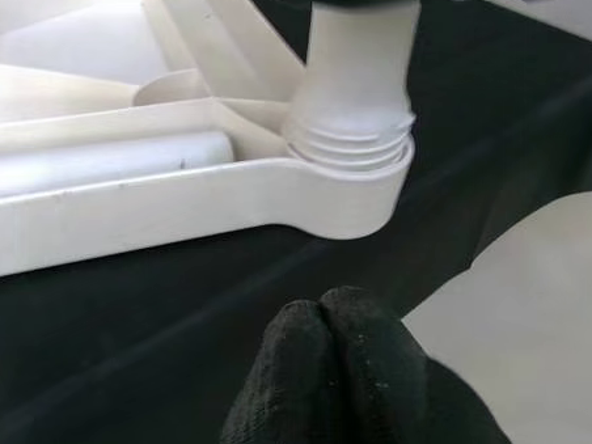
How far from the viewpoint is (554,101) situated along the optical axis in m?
0.389

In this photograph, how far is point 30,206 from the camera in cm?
20.8

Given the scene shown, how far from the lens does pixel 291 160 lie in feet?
0.795

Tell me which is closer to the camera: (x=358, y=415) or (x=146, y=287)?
(x=358, y=415)

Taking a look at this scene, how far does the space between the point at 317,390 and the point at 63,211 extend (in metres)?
0.178

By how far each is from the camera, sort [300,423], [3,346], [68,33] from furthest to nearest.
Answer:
[68,33] > [3,346] > [300,423]

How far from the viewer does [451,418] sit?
0.061m

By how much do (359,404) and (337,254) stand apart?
20.5 cm

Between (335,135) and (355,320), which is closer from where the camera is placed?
(355,320)

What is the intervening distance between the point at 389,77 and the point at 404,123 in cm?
2.5

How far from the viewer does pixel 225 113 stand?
0.834 ft

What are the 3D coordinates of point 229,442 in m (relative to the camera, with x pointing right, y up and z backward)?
(-0.008, -0.027, -0.065)

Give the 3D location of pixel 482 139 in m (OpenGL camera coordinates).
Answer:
(0.118, 0.052, -0.342)

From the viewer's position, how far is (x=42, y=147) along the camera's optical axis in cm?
22.8

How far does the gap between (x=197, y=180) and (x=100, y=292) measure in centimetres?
6.5

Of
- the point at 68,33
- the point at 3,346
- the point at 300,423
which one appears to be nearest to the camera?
the point at 300,423

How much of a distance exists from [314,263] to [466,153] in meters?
0.131

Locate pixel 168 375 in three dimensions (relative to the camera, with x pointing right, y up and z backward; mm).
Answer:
(-55, -66, -227)

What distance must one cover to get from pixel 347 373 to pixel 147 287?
0.181 metres

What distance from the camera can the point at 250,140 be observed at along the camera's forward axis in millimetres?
255

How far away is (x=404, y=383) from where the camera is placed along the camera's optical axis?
2.54 inches

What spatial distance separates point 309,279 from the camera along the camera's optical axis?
0.855ft

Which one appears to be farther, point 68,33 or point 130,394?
point 68,33
